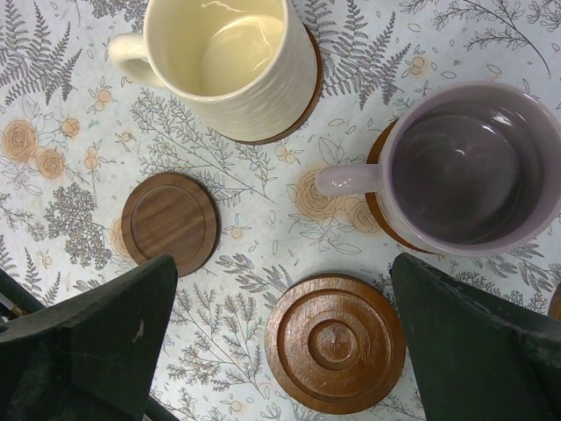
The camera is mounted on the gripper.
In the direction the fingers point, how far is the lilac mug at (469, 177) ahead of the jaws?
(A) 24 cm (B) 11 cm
B
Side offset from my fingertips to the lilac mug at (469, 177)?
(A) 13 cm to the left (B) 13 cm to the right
B
